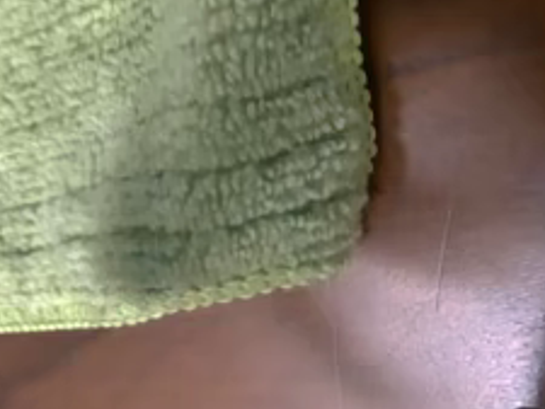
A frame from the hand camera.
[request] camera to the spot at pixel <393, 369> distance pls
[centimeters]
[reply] 11.2
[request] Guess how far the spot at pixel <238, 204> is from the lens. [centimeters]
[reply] 10.1
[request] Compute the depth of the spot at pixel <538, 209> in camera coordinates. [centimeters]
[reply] 9.5
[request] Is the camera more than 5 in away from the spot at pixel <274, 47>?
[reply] No
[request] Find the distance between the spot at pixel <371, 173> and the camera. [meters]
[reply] 0.105
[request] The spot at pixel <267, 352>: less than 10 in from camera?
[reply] Yes
